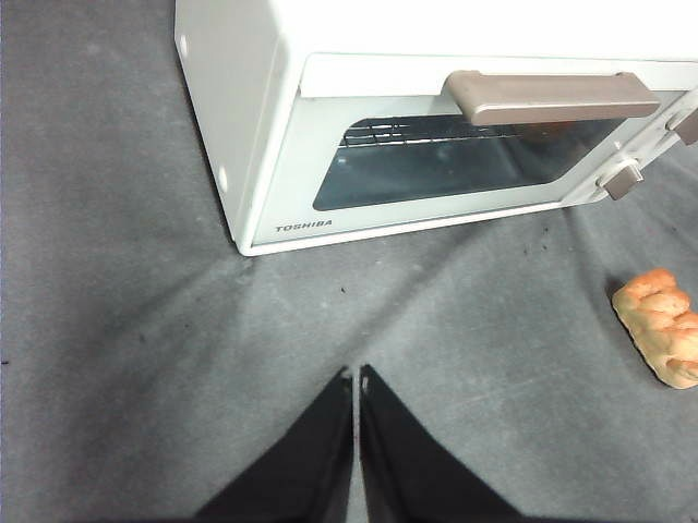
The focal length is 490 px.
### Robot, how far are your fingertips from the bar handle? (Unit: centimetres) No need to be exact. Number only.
19

